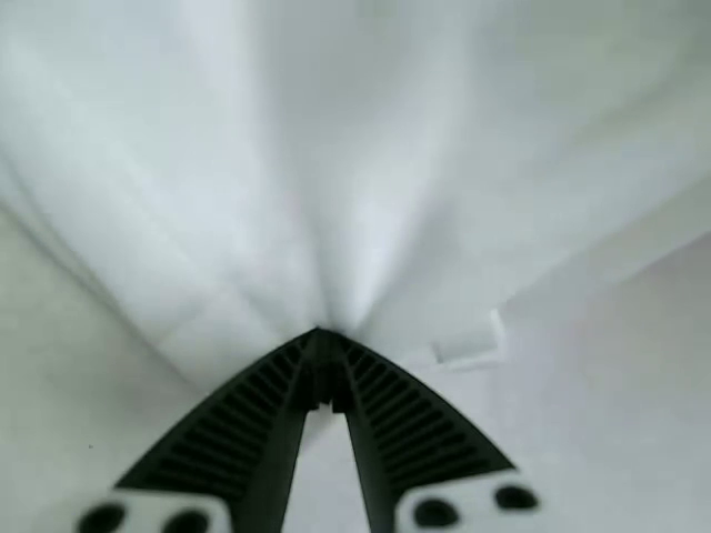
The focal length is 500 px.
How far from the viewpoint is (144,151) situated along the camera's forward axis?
13.7 centimetres

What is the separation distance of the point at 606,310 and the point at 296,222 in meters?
0.08

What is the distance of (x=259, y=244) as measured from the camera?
0.14m

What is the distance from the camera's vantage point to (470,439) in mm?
96

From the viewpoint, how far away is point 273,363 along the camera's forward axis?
0.395ft

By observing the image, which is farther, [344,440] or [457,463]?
[344,440]

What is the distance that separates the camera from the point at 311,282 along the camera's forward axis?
14.3 cm

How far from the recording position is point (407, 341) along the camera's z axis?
0.15m

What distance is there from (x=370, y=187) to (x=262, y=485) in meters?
0.08

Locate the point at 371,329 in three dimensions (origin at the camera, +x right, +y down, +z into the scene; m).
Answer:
(0.005, 0.018, 0.145)

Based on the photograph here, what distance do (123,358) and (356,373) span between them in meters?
0.06

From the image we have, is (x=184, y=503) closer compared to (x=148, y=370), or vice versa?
(x=184, y=503)

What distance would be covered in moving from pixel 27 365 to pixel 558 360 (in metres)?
0.13

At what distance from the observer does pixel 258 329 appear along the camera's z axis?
144 mm

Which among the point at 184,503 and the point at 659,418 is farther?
the point at 659,418

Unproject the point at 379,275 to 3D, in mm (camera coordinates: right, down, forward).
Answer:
(7, 2, 144)

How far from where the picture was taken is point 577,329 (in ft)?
0.38
